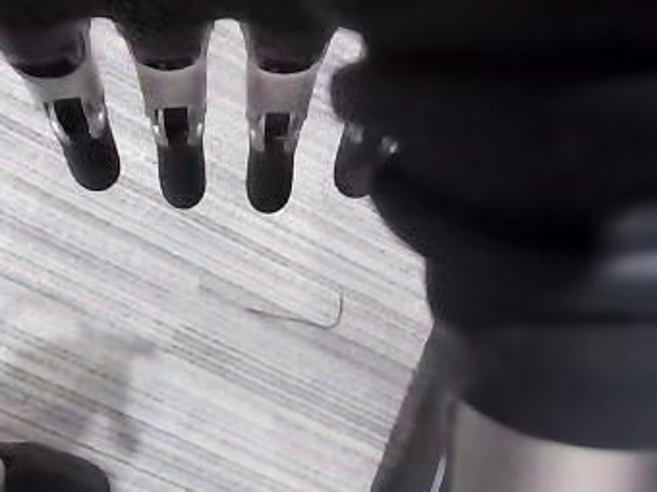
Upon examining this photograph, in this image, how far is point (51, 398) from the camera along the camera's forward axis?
19.67 inches

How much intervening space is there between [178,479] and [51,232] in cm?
26.7

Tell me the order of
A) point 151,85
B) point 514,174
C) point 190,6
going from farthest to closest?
point 151,85, point 190,6, point 514,174

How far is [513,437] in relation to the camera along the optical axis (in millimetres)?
73

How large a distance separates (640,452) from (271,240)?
547 millimetres

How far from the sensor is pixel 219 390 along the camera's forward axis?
54.5 centimetres

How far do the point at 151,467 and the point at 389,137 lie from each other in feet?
1.682

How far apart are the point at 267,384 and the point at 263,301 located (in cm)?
8.4

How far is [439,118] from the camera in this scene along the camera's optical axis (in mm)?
65

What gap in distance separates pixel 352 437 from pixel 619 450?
1.716 feet

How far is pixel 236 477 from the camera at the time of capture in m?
0.525

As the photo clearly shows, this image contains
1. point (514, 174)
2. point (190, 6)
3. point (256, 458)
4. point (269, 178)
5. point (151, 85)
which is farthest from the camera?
point (256, 458)

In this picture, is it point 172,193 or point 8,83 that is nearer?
point 172,193

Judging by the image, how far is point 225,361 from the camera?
1.823 ft

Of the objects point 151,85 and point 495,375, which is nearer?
point 495,375

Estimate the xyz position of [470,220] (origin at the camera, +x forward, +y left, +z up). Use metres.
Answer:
(0.068, -0.015, 0.002)

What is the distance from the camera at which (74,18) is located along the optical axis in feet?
0.320

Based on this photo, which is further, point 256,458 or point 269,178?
point 256,458

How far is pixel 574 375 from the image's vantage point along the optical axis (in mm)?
67

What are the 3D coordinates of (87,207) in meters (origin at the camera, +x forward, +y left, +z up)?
(0.564, 0.236, 0.039)

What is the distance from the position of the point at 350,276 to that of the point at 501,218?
21.85 inches

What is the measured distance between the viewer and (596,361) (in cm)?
6.6

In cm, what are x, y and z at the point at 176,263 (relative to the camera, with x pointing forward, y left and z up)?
(57.3, 15.0, -1.6)
